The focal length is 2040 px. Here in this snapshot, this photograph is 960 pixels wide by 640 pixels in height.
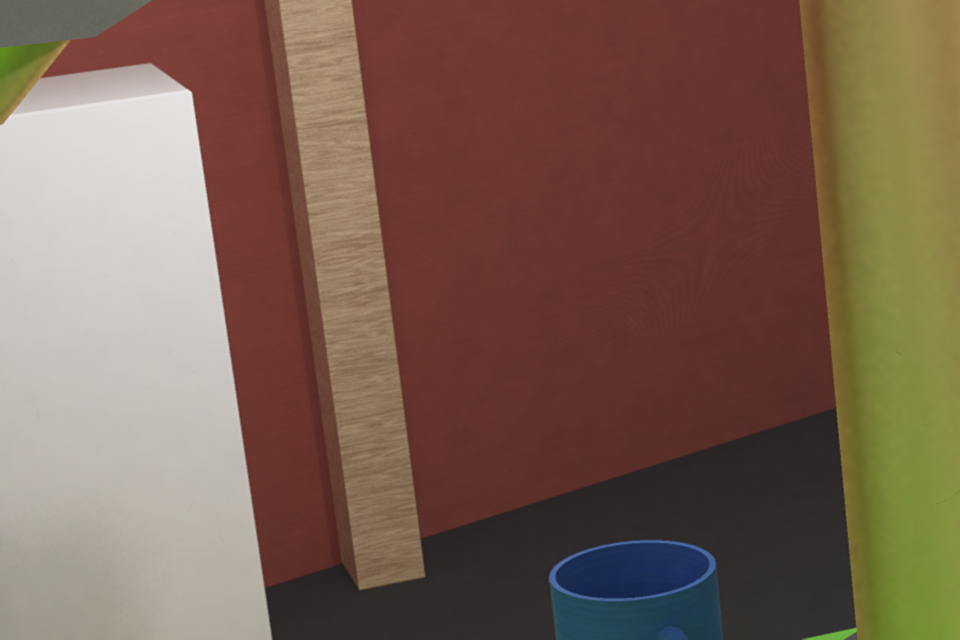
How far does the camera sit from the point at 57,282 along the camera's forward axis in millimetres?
2943

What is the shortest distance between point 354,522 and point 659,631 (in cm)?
309.7

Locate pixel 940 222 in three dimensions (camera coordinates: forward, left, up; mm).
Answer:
(575, -130, 27)

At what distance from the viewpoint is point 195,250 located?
9.794 feet

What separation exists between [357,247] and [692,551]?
2.937 meters

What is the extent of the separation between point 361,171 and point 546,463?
0.923 m

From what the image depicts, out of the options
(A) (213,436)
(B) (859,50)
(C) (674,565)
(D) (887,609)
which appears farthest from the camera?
(A) (213,436)

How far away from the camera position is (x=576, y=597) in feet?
3.309

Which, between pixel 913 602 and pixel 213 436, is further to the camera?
pixel 213 436

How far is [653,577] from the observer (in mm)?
1077

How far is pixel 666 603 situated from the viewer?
0.999m

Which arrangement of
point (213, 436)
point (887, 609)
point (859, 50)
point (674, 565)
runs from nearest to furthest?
point (859, 50)
point (887, 609)
point (674, 565)
point (213, 436)

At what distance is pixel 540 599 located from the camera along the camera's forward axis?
3942 millimetres

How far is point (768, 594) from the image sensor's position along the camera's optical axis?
383.2 centimetres

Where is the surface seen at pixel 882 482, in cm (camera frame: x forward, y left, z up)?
(60.7, -12.0, -4.8)

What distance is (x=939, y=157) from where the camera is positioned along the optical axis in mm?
570

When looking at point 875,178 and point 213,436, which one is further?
point 213,436

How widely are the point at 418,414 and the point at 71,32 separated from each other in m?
3.856

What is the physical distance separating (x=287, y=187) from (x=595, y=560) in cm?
307.6

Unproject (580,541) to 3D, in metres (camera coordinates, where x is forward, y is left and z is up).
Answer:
(4.238, -0.209, -0.460)

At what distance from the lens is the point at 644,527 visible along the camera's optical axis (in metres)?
4.277

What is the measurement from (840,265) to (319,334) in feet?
11.378
